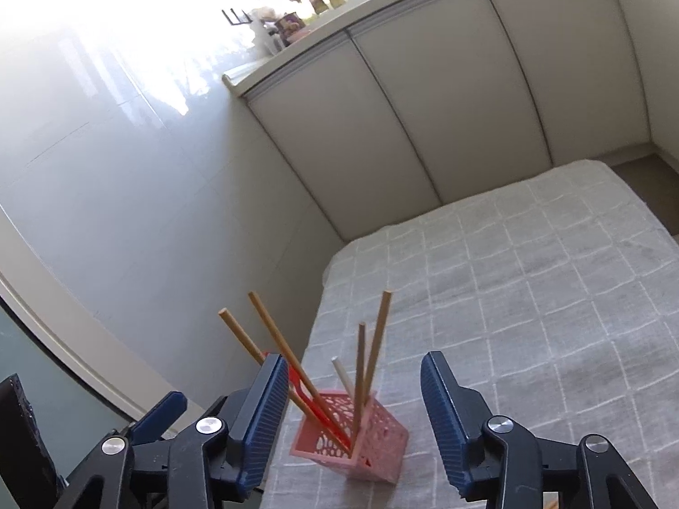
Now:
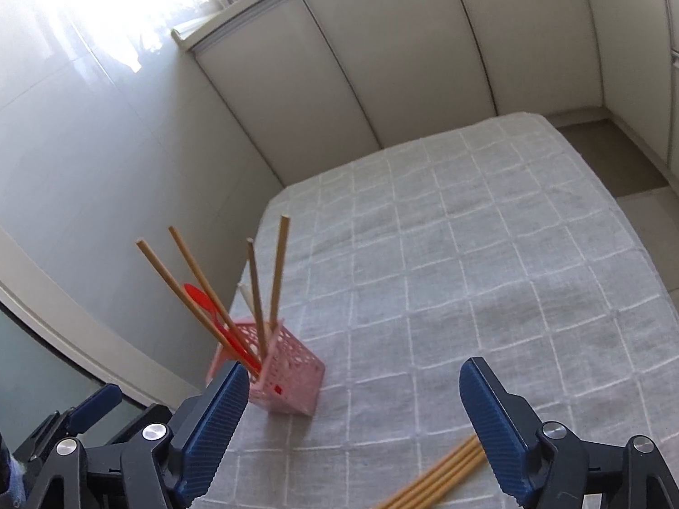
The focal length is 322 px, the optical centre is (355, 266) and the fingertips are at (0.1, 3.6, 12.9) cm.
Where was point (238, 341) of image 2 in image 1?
[321, 410]
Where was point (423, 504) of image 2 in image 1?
out of view
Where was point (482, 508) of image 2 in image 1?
out of view
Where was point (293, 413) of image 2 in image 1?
[376, 480]
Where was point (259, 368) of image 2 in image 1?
[349, 442]
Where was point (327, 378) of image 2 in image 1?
[412, 444]
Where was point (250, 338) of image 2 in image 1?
[333, 406]
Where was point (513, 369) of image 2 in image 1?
[598, 430]
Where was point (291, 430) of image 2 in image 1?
[372, 497]
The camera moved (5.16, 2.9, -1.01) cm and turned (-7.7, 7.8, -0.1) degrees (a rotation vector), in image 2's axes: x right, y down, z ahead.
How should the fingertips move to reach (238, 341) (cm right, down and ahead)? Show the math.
In image 1: (321, 410)
Lens distortion: too large to triangulate
Depth by eye ~ 30.2 cm
Right of the camera ~ -11.8 cm
Down from the camera ~ 7.5 cm
From the fingertips = (right, down, depth) - fingertips = (-11.8, 7.5, 30.2) - (0.1, 3.6, 12.9) = (-11.9, 3.9, 17.3) cm
Between the fingers? no
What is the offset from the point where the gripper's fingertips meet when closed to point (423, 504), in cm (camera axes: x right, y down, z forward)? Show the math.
In image 1: out of view, so can't triangulate
Depth by eye ~ 23.0 cm
Right of the camera ~ 6.2 cm
Down from the camera ~ 21.7 cm
From the fingertips = (right, down, depth) - fingertips = (6.2, 21.7, 23.0) - (0.1, 3.6, 12.9) = (6.1, 18.1, 10.1) cm
Between the fingers? no
